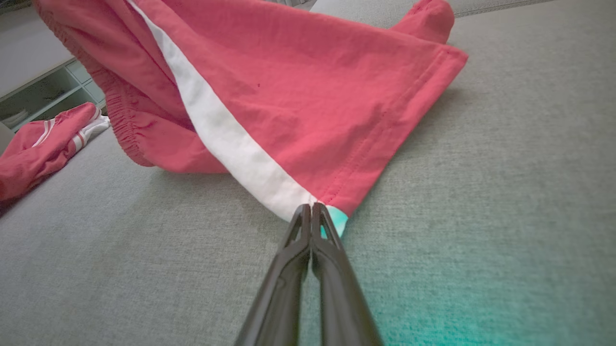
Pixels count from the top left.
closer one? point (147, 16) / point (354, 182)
Point (354, 182)
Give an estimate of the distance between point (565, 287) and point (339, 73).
15.2 centimetres
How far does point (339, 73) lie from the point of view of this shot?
15.5 centimetres
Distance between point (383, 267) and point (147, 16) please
20.4 centimetres
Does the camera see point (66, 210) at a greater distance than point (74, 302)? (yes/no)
Yes
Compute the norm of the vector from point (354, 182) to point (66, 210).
27.9 centimetres
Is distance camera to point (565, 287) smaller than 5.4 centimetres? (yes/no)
No
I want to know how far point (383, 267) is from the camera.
9.9 centimetres
